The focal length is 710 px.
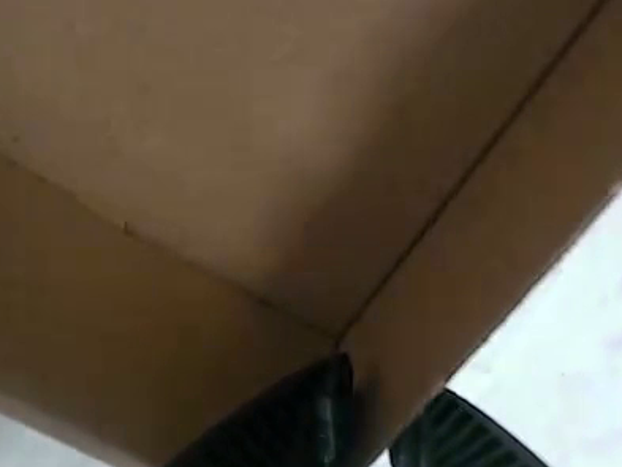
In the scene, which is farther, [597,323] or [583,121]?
[597,323]

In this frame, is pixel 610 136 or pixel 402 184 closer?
pixel 610 136

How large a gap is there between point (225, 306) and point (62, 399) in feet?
0.12

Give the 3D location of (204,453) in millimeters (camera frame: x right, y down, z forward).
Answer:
(-15, 30, 99)

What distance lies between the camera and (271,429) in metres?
0.10

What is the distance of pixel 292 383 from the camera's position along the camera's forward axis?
114 mm

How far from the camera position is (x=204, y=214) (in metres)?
0.14

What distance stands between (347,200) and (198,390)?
1.67 inches

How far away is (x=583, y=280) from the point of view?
5.65 inches

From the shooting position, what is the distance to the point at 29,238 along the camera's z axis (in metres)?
0.13

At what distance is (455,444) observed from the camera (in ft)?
0.33

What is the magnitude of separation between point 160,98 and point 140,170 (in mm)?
14

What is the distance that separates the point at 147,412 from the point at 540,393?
8.6 cm

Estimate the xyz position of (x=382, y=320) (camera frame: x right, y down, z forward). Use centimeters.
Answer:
(1.3, 1.6, 12.9)

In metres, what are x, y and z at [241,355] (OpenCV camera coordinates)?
(-0.013, 0.022, 0.132)

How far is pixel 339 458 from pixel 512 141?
60 millimetres

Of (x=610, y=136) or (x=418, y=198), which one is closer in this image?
(x=610, y=136)

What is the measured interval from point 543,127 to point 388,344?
0.145ft

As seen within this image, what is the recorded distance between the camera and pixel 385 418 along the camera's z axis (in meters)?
0.11

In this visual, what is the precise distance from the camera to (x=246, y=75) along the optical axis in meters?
0.13

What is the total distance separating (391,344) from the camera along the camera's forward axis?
120 mm
